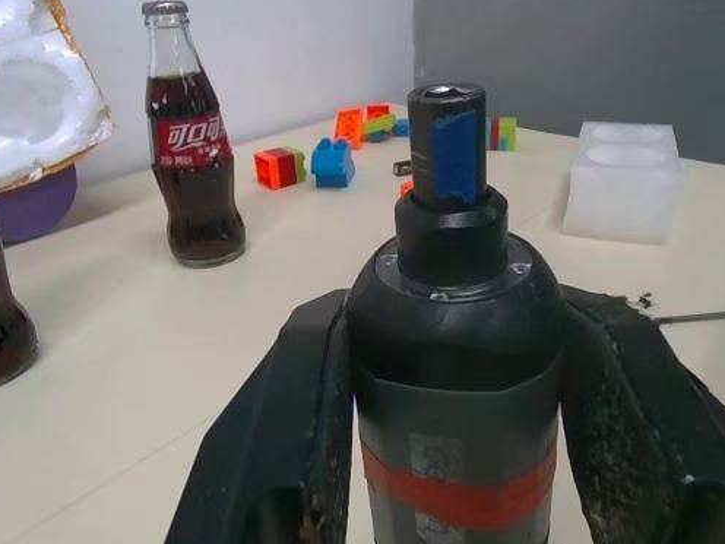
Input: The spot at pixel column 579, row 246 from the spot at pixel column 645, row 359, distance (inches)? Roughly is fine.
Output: 16
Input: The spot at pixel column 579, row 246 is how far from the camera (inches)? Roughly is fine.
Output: 17
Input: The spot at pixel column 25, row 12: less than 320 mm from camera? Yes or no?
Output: No
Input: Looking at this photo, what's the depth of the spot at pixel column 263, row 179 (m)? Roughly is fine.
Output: 0.62
